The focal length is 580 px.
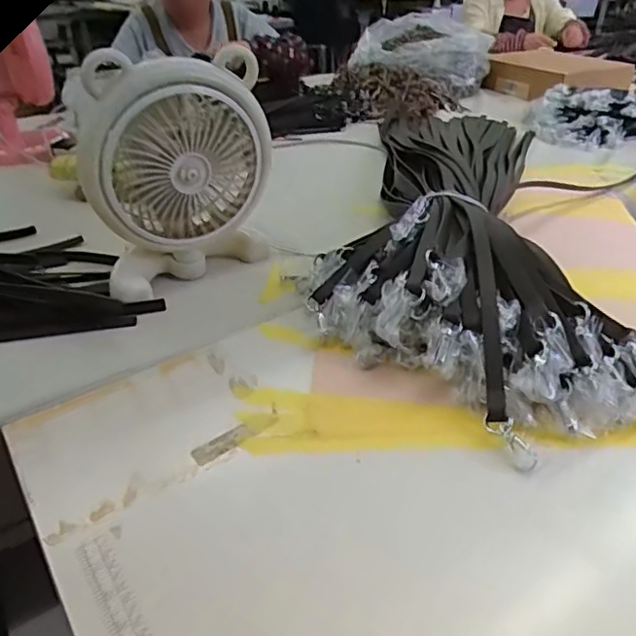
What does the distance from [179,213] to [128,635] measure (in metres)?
0.51

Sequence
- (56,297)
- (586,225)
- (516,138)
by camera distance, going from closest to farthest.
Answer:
(56,297), (586,225), (516,138)

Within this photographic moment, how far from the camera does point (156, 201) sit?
755mm

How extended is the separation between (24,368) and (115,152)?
27.1cm

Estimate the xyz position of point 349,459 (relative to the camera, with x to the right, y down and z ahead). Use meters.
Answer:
(0.026, 0.118, 0.483)

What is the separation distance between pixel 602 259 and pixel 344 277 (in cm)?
36.0

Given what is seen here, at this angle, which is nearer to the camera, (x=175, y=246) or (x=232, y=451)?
(x=232, y=451)

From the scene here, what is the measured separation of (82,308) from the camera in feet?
2.09

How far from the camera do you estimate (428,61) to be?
1670mm

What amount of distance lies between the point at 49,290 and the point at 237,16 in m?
1.60

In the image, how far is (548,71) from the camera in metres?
1.64

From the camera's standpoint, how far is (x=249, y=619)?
0.40m

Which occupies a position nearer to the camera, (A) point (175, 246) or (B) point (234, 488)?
(B) point (234, 488)

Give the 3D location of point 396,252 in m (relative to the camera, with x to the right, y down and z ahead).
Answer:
(0.086, -0.072, 0.637)

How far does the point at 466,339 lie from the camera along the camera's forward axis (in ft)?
1.75

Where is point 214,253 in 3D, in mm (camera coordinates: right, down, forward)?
(-143, -89, 797)

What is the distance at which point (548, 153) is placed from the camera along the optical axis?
4.048 feet

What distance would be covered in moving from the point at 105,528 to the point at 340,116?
4.119ft

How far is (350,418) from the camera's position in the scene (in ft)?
1.64

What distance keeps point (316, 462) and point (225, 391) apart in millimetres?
129

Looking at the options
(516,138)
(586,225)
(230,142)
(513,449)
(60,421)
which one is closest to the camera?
(513,449)

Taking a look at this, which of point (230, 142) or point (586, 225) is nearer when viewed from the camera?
point (230, 142)

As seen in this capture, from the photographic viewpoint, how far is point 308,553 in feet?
1.42
